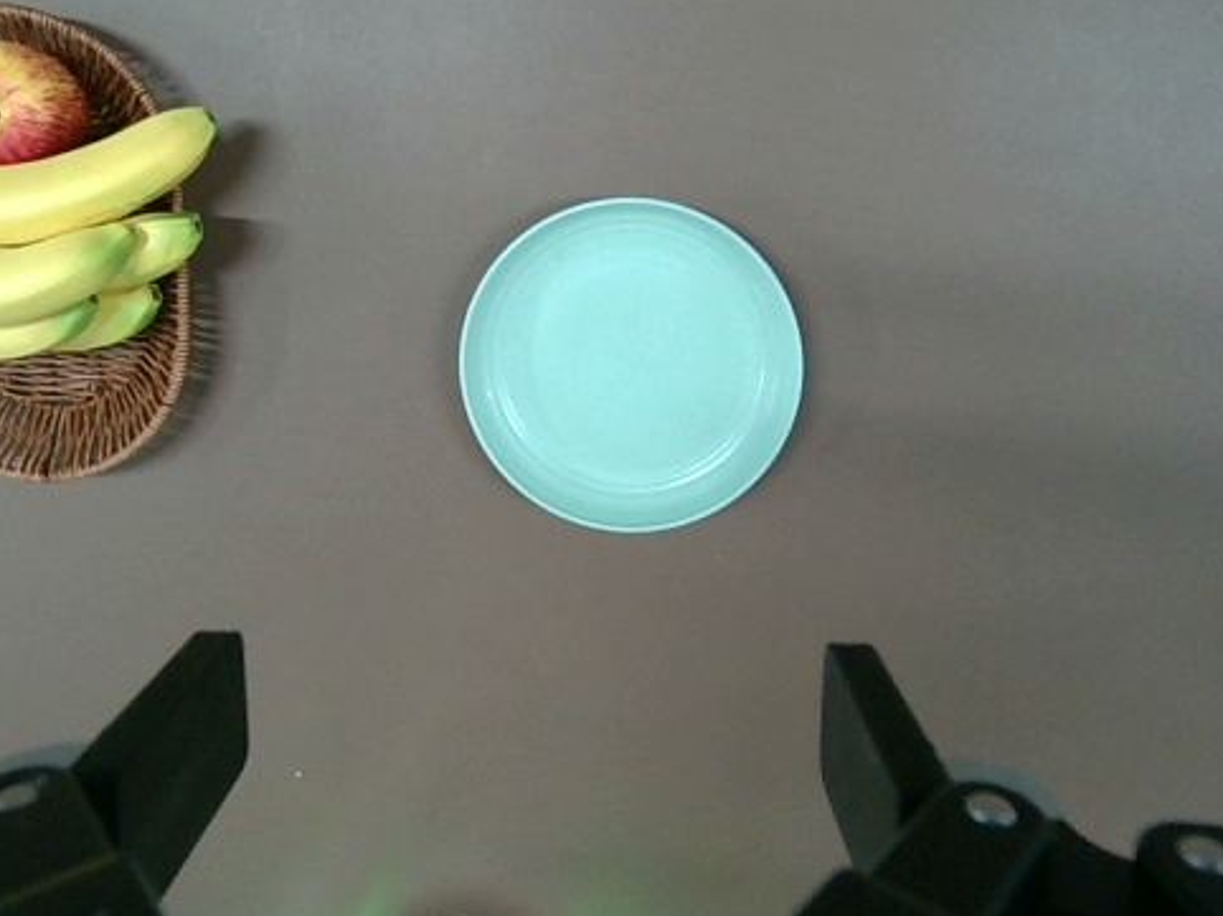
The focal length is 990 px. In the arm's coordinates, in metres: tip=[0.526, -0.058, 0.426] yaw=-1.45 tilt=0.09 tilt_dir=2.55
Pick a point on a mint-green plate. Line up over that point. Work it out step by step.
Mint-green plate: pixel (630, 346)
Spot straight below the gripper: (620, 319)
Gap right in the image ≈ 0.005 m
Gap up in the image ≈ -0.016 m
Image right, in the arm's axes = (cos(yaw), sin(yaw)) = (cos(-1.45), sin(-1.45)) = (0.121, -0.993)
Image up, in the arm's axes = (-sin(yaw), cos(yaw)) = (0.993, 0.121)
Move = gap right · image right + gap up · image up = 0.005 · (0.121, -0.993) + (-0.016) · (0.993, 0.121) = (-0.015, -0.007) m
Goal = tip + move = (0.526, -0.058) + (-0.015, -0.007) = (0.511, -0.065) m
Distance to move = √((-0.015)² + (-0.007)²) = 0.017 m
Lined up before the move (within 0.02 m)? 0.017 < 0.02, so yes
